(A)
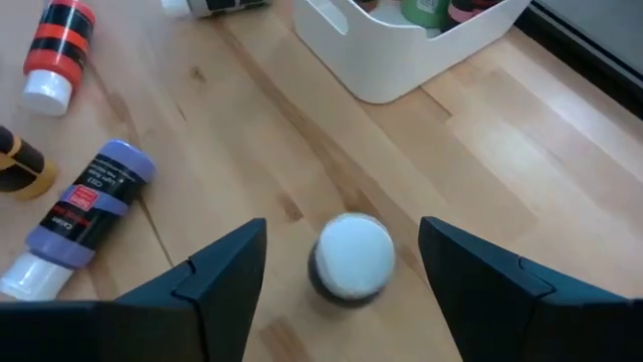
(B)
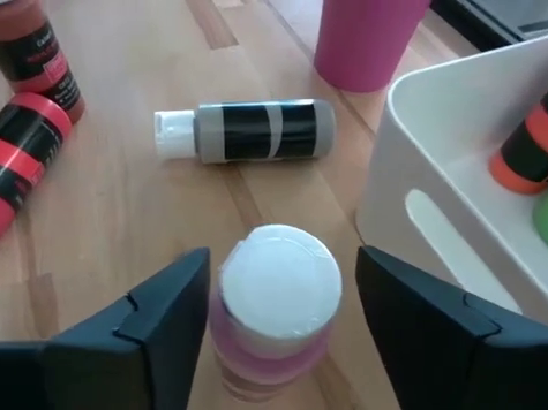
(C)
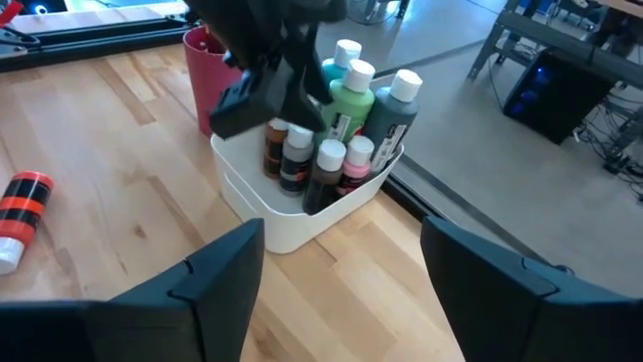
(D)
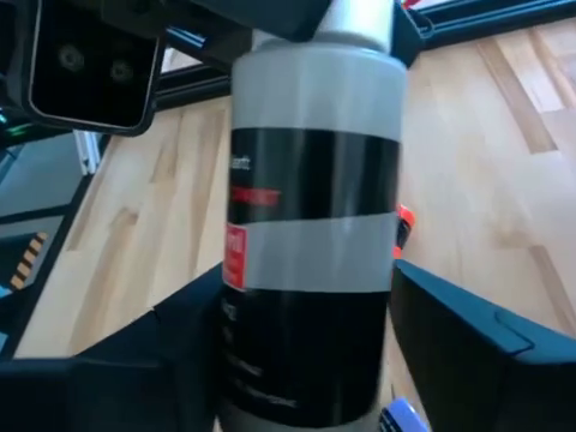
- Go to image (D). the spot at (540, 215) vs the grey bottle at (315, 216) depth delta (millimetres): 255
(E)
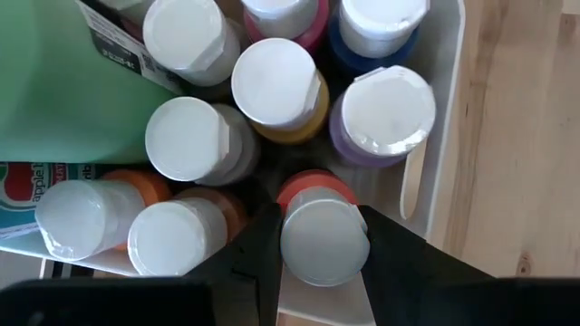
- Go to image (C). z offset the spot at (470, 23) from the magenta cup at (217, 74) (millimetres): 3328
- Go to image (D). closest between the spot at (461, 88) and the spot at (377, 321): spot at (377, 321)
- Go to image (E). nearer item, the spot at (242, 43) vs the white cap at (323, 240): white cap at (323, 240)
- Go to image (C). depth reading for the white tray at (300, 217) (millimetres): 299
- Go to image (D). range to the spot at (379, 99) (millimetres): 73
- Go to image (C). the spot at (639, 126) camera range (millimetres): 2143
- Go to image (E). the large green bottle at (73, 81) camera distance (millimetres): 68
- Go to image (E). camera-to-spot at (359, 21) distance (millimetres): 85
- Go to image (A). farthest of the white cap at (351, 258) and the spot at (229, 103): spot at (229, 103)
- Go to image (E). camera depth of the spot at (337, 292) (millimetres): 120
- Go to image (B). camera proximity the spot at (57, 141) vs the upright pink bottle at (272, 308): upright pink bottle at (272, 308)
